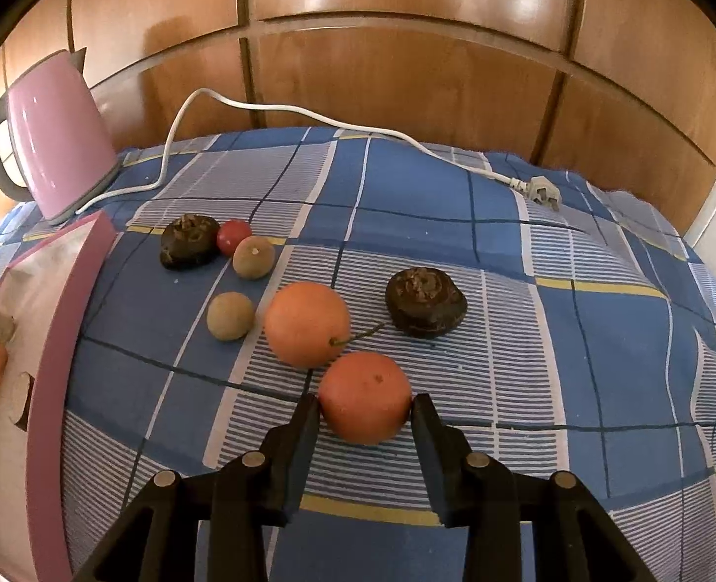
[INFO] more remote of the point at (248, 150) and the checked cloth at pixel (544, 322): the point at (248, 150)
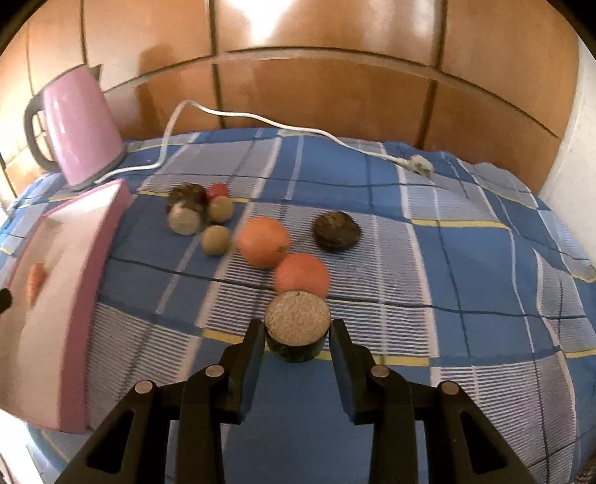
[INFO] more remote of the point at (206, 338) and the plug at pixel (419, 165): the plug at pixel (419, 165)
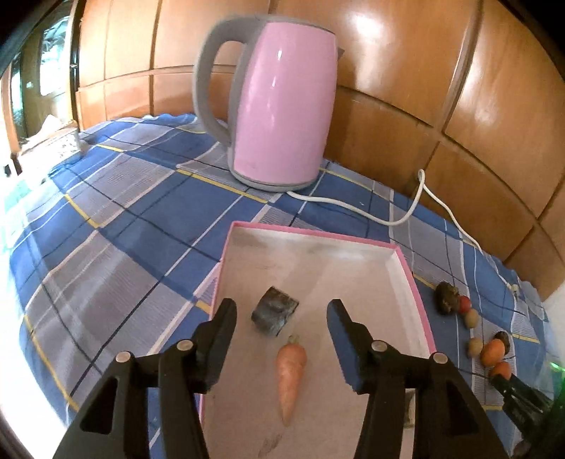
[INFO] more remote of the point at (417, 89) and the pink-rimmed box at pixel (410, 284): the point at (417, 89)
